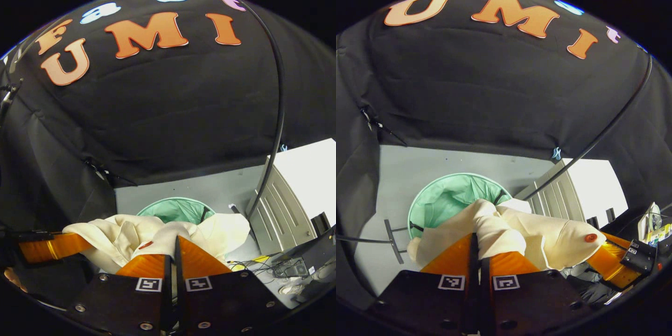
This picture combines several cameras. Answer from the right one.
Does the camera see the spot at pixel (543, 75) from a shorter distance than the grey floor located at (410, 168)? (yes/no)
Yes

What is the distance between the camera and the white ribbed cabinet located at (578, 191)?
~57 centimeters

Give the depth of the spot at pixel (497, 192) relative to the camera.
~54 centimeters

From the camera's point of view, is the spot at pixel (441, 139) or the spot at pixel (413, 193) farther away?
The spot at pixel (441, 139)

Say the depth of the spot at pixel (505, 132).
~111 centimeters

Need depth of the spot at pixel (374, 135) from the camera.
~75 centimeters

